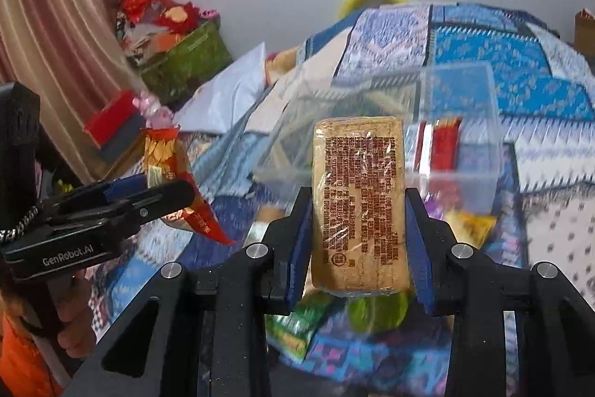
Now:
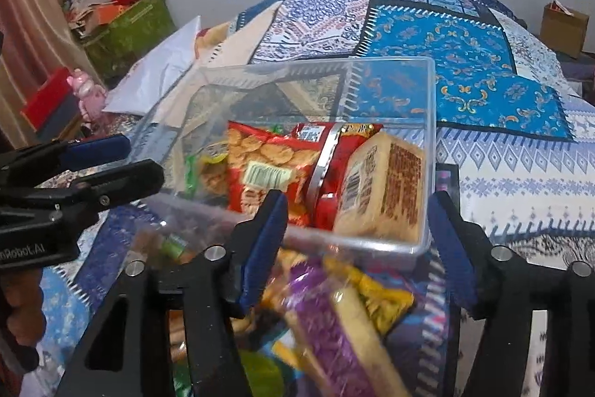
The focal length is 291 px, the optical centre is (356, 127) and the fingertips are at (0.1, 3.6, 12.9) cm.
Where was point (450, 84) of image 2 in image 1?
[501, 85]
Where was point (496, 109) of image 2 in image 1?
[538, 101]
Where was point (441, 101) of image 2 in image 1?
[497, 98]
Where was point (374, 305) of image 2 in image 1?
[470, 228]
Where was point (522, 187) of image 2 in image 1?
[561, 153]
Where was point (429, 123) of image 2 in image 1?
[491, 113]
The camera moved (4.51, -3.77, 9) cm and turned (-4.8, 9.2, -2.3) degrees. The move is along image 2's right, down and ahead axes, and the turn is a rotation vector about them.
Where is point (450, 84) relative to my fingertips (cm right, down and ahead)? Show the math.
Match in image 1: (501, 85)
Lens distortion: too large to triangulate
Depth by eye ~ 31.2 cm
Right of the camera ~ 10.6 cm
Down from the camera ~ -4.9 cm
From the fingertips = (right, down, depth) - fingertips = (10.6, -4.9, 31.2) - (0.1, 3.6, 12.9) = (10.5, -8.5, 18.3) cm
Between the fingers? no
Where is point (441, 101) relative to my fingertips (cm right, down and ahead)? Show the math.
Match in image 1: (497, 98)
Lens distortion: too large to triangulate
Depth by eye ~ 29.4 cm
Right of the camera ~ 9.0 cm
Down from the camera ~ -2.7 cm
From the fingertips = (right, down, depth) - fingertips = (9.0, -2.7, 29.4) - (0.1, 3.6, 12.9) = (8.9, -6.3, 16.5) cm
Between the fingers? no
